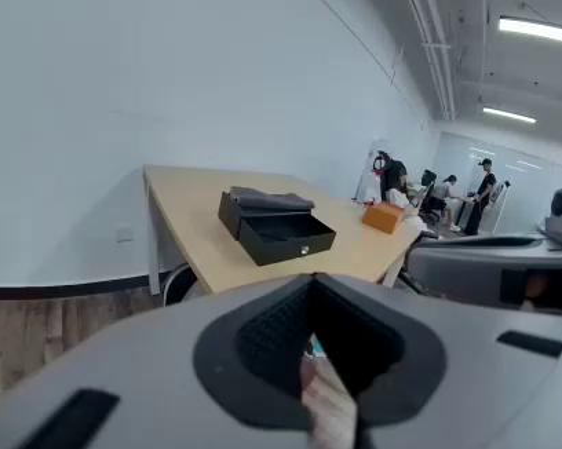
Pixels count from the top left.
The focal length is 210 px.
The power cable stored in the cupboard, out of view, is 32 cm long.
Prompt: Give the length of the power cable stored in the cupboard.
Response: 32 cm

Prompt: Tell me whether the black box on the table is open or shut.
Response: It is open.

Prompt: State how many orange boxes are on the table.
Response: There is one orange box on the table.

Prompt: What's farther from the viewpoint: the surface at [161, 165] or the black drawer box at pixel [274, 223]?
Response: surface at [161, 165]

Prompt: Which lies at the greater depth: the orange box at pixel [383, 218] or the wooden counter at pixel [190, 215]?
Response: orange box

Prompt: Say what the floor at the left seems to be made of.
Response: The floor seems to be made of wood or wood-look planks.

